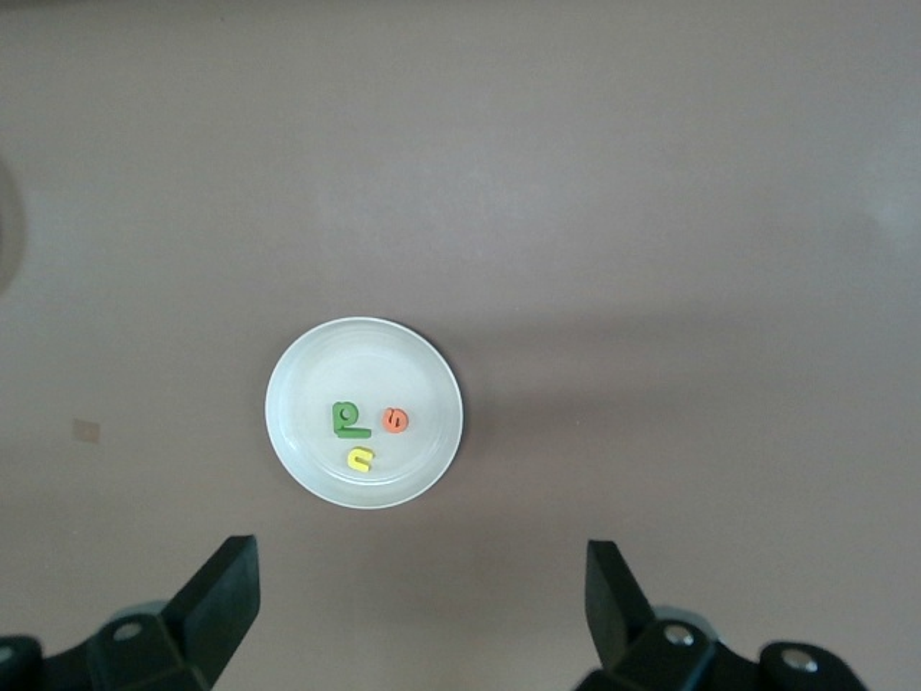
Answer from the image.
Counting only the direction the gripper points, the beige plate seen at (302, 390) is ahead of the jaw tips by 0.412 m.
The off-center distance of the beige plate seen at (302, 390) from the gripper centerline is 0.152 m to the left.
